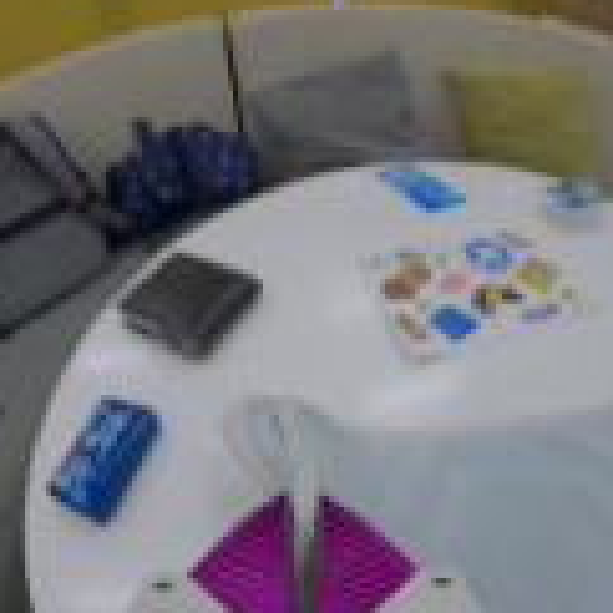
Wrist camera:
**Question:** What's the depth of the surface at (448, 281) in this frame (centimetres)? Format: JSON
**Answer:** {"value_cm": 42.2}

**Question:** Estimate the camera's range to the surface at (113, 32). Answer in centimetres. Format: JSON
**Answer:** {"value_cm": 96.4}

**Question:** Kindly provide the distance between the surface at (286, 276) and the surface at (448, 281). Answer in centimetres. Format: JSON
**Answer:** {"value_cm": 16.2}

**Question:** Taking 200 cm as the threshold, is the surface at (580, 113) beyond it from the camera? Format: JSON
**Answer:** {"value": false}

